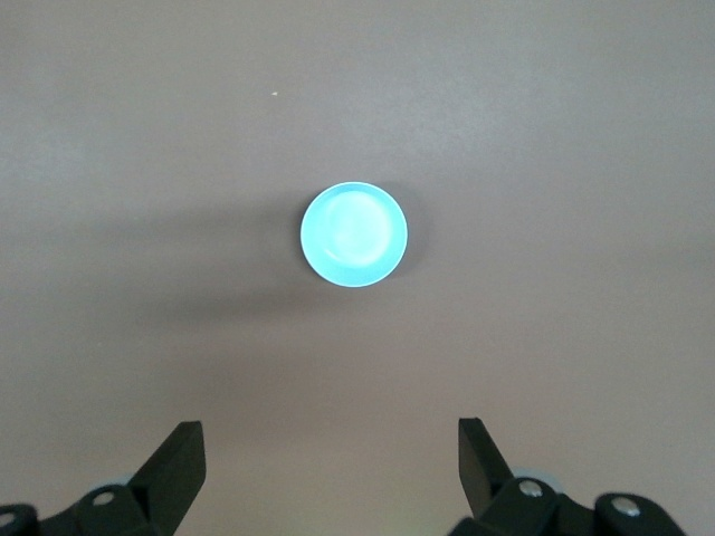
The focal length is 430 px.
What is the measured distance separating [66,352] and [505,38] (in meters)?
0.66

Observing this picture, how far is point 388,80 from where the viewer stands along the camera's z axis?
484 millimetres

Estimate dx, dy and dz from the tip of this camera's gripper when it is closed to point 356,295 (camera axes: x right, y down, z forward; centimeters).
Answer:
(0.7, -2.7, 38.4)

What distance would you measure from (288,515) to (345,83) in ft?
1.95

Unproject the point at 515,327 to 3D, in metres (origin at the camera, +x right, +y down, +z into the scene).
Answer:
(0.201, 0.075, 0.559)

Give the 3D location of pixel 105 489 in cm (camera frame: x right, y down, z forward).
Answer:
(-6.3, 5.4, 10.5)

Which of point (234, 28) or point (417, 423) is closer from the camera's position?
point (234, 28)

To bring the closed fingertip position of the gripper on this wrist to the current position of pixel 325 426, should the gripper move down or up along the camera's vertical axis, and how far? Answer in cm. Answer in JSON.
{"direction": "down", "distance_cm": 15.5}

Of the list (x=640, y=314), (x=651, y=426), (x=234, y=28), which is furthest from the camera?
(x=651, y=426)

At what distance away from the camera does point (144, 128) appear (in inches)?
19.46

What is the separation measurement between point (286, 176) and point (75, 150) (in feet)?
0.81

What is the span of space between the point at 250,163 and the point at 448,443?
1.492 feet

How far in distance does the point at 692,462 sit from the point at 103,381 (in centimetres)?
82.9

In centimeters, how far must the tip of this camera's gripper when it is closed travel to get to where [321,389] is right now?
42.9

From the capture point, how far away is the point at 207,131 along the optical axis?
1.626ft

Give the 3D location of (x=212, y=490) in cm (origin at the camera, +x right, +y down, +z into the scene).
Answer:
(-21.2, 31.7, 61.5)

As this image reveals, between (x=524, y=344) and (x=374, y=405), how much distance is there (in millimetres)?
215

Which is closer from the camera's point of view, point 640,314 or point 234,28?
point 234,28

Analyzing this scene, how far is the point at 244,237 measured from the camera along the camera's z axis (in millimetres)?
528

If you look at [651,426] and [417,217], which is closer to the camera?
[417,217]

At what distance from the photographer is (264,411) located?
23.05 inches

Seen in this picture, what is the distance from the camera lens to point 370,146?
1.647ft

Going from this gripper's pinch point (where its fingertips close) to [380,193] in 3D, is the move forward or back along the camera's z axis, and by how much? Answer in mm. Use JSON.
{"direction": "forward", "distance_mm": 329}

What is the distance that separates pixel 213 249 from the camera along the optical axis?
1.742ft

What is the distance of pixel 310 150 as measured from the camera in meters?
0.50

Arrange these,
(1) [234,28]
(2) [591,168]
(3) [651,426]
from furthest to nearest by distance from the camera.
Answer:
1. (3) [651,426]
2. (2) [591,168]
3. (1) [234,28]

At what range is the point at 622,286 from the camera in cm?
54.6
